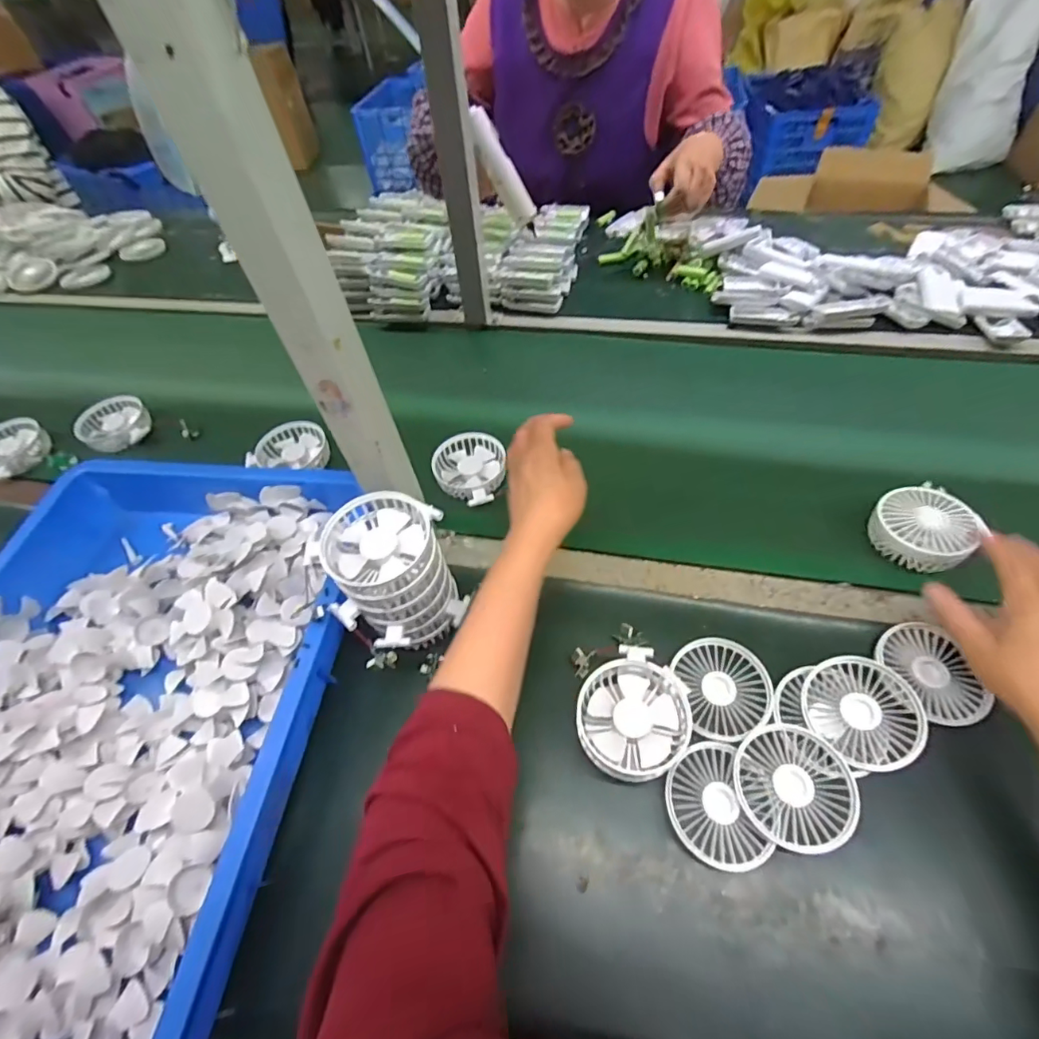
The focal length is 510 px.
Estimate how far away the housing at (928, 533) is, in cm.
52.9
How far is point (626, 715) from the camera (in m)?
0.42
